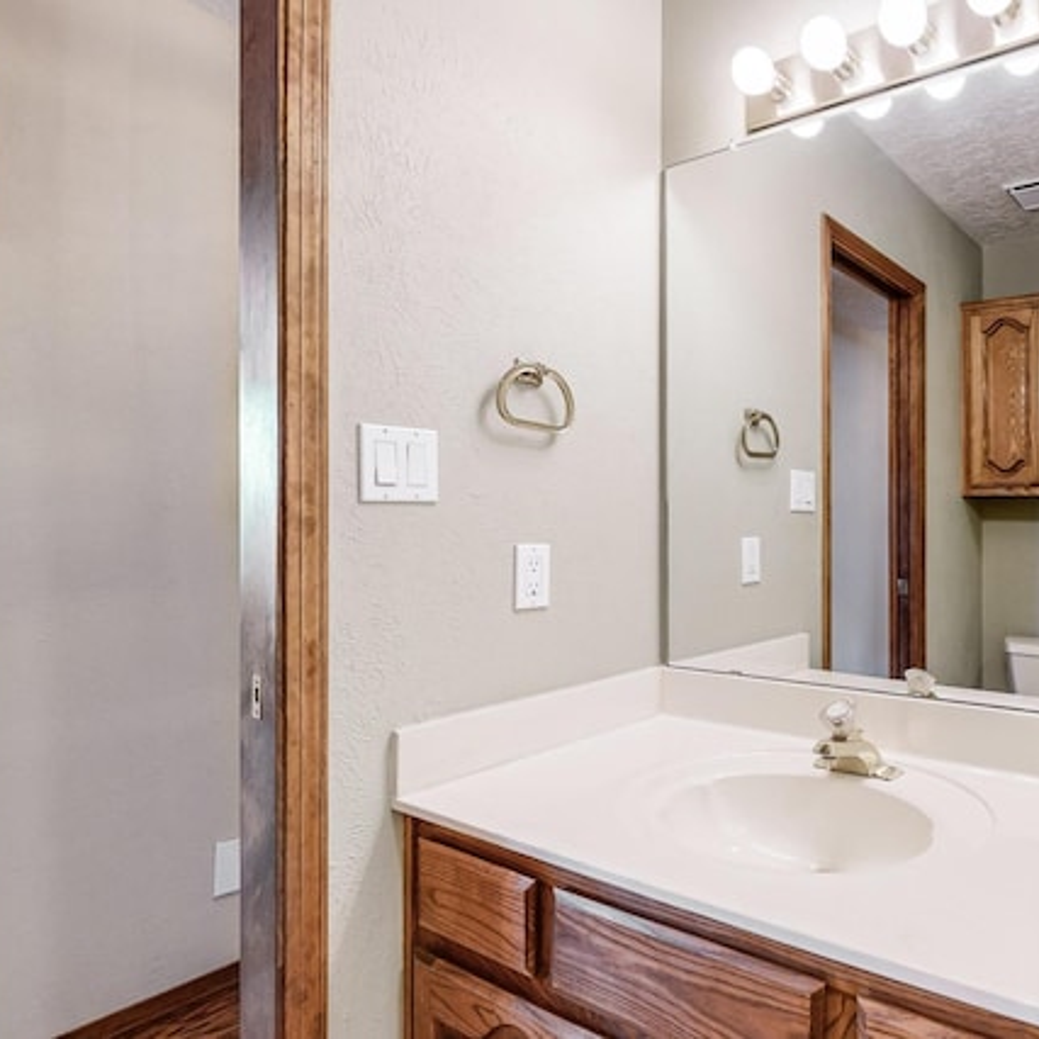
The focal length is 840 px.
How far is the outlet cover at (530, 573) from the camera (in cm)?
132.1
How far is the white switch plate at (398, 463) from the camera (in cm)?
113.0
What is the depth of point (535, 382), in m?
1.31
